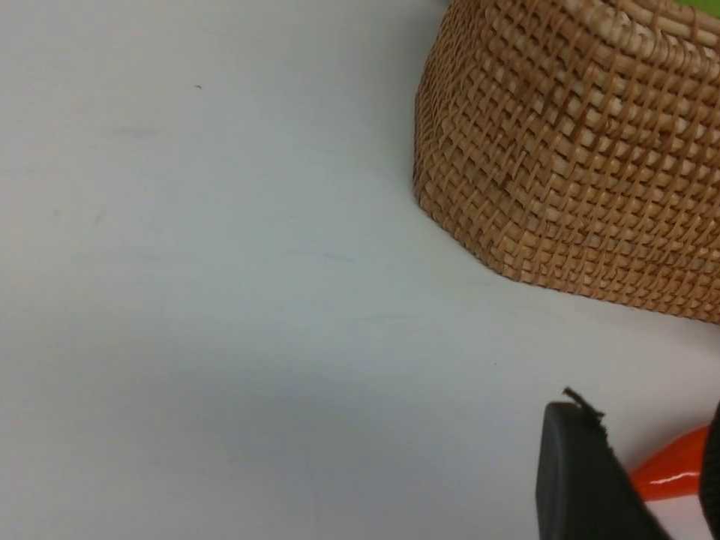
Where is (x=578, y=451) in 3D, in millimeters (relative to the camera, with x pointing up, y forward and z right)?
(-26, 94, 31)

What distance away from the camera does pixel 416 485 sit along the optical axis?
225 millimetres

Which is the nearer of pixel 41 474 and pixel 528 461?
pixel 41 474

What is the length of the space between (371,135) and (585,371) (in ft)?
0.546

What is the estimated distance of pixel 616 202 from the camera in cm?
27.3

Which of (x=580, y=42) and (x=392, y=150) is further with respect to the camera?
(x=392, y=150)

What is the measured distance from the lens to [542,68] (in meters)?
0.259

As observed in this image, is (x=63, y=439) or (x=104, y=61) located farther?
(x=104, y=61)

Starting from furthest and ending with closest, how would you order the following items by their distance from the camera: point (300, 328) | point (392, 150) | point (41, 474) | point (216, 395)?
1. point (392, 150)
2. point (300, 328)
3. point (216, 395)
4. point (41, 474)

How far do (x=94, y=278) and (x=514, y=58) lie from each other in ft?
0.590

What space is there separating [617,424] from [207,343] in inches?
6.43

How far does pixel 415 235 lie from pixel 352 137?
7.3 cm

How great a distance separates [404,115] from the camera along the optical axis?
387 millimetres

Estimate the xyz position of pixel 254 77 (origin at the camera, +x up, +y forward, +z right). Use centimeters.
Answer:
(10.4, 37.1, -5.7)

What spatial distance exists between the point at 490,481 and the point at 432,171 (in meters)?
0.148

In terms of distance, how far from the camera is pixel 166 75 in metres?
0.350

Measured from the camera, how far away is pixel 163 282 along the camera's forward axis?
257mm

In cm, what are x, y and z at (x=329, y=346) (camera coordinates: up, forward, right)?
(-2.9, 25.7, -1.1)

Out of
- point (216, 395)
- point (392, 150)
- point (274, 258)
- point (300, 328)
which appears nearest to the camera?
point (216, 395)

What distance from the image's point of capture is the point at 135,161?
0.982 feet

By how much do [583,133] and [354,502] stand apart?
6.23 inches

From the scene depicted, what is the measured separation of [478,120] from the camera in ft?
0.951

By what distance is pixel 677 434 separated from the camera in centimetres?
27.3
